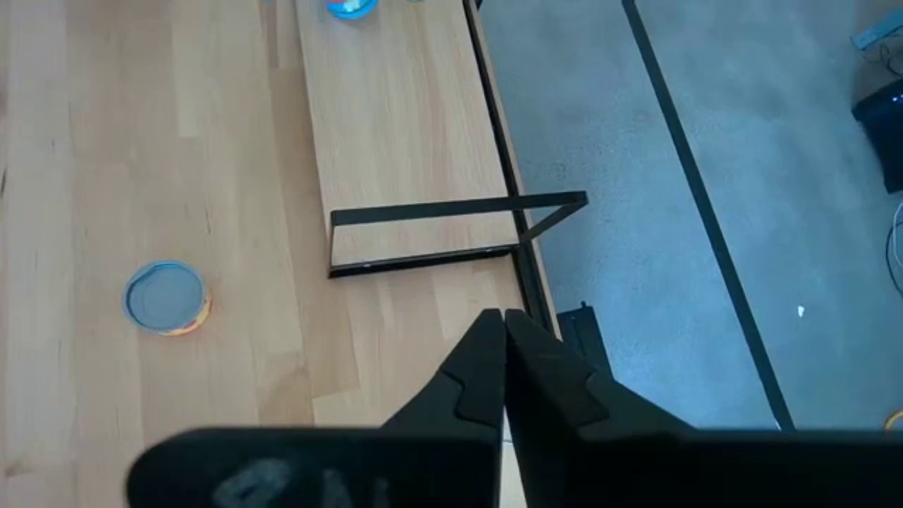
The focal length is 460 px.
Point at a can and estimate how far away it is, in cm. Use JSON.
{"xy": [167, 301], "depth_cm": 40.0}
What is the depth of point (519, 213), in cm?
50.7
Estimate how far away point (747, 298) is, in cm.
170.1
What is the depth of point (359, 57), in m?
0.50
